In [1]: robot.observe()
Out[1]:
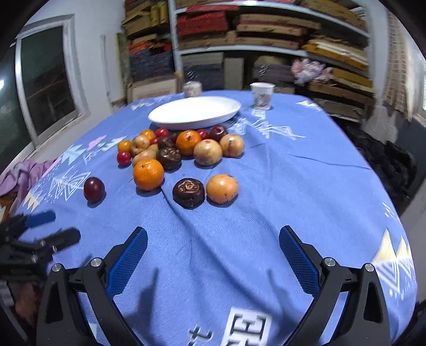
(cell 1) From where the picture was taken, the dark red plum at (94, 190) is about 0.203 m away.
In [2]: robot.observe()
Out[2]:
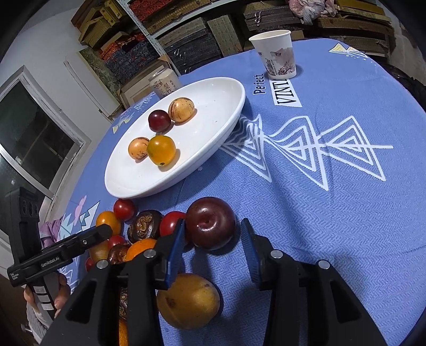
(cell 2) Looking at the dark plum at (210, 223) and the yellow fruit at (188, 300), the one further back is the dark plum.
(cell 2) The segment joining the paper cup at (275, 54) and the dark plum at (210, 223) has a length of 0.257 m.
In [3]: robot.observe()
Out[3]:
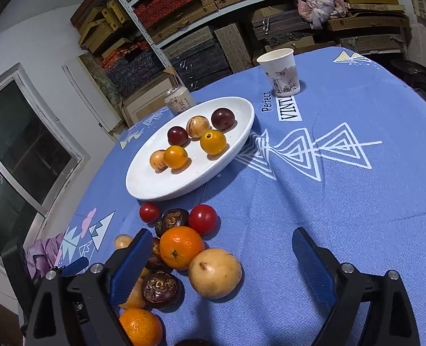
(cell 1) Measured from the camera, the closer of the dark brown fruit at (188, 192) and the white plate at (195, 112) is the dark brown fruit.
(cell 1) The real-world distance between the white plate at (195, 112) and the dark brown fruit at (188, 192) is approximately 0.355 m.
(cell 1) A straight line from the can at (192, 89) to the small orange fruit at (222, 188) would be 0.466 m long.
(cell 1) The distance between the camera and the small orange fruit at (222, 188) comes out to 0.195 m.
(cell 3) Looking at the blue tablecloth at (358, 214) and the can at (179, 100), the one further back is the can.
